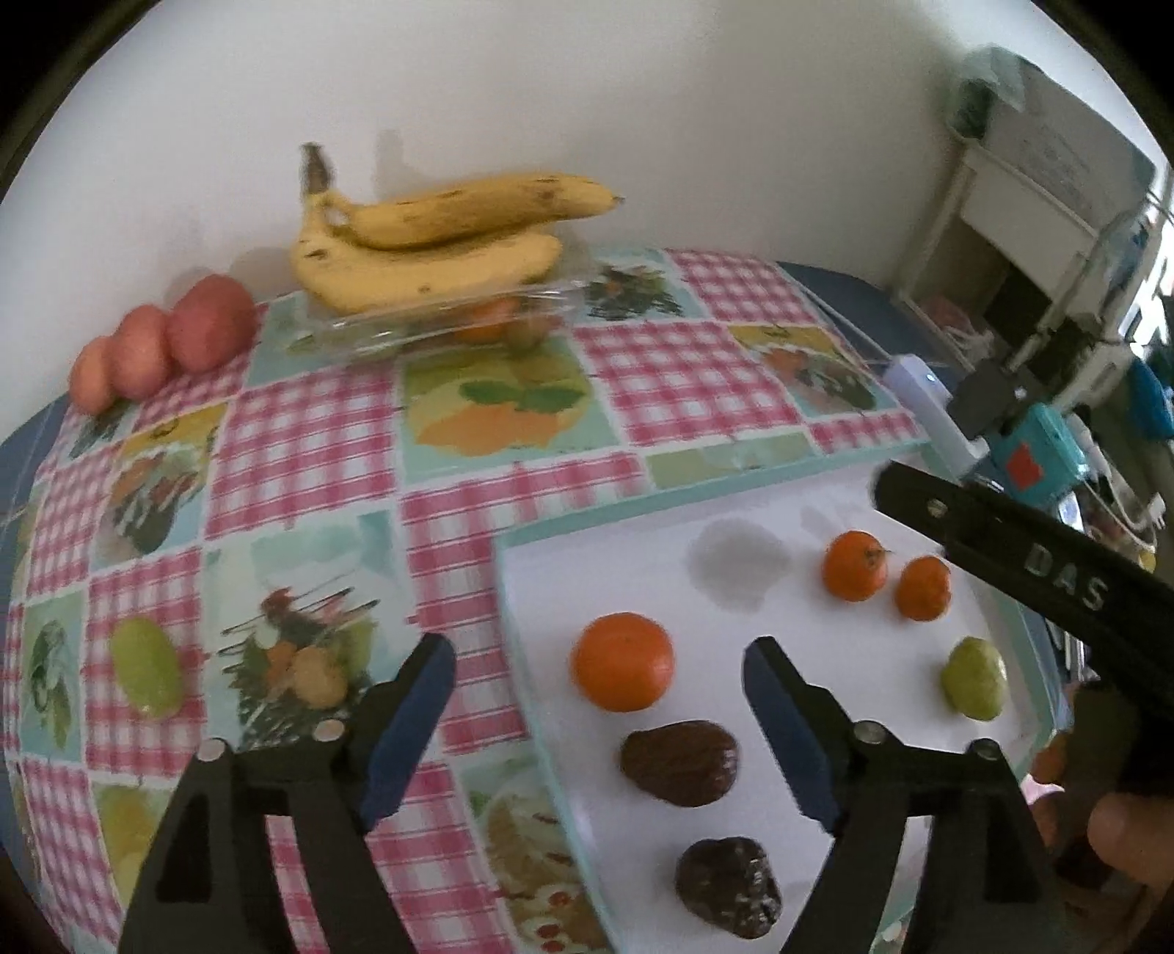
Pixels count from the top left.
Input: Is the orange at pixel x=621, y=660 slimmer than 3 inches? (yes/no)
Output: yes
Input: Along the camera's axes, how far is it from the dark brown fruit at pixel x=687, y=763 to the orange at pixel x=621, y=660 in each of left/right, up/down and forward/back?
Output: 0.9 inches left, 1.4 inches up and 0.5 inches forward
